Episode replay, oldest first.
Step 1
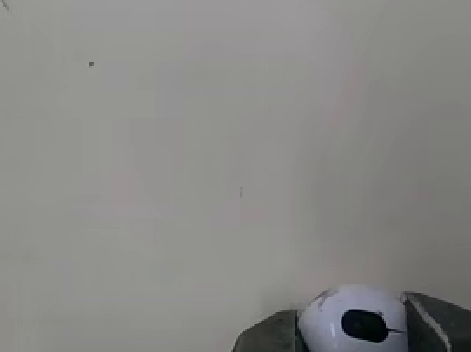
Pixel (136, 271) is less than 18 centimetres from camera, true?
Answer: yes
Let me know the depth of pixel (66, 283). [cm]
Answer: The camera is 10.7 centimetres from pixel (66, 283).
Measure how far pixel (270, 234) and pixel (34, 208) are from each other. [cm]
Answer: I get 3.7 centimetres.
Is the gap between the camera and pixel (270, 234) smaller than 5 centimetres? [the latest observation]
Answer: no
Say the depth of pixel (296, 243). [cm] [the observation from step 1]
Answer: About 10.2 centimetres from the camera.
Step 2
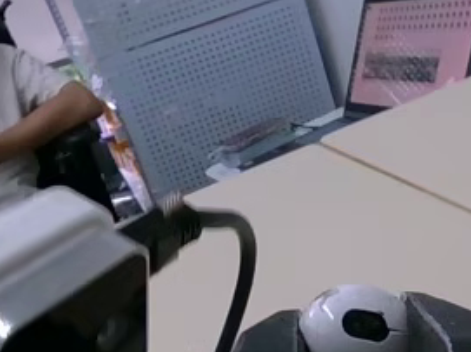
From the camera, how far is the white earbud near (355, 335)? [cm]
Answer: I'd estimate 9.3 centimetres.
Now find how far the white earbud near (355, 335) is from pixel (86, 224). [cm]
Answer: Best guess: 7.5 centimetres.
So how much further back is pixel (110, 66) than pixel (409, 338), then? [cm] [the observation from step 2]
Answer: Pixel (110, 66) is 135.5 centimetres farther back.
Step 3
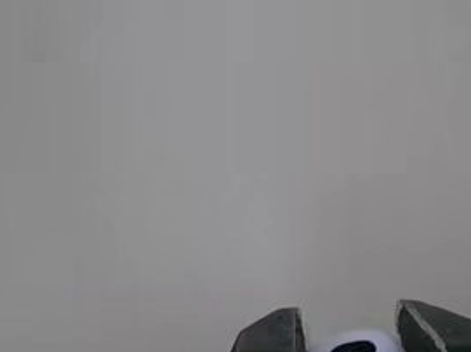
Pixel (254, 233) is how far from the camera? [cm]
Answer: I'd estimate 12.0 centimetres.
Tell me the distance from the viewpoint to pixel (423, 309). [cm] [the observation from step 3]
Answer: Depth: 8.8 centimetres.
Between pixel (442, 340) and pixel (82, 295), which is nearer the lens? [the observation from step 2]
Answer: Pixel (442, 340) sits closer.
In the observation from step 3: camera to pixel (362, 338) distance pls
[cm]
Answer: That's 8.7 centimetres.
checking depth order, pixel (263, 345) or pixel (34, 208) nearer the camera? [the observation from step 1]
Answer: Pixel (263, 345) is in front.
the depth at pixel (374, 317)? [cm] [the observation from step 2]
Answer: Roughly 9.4 centimetres.
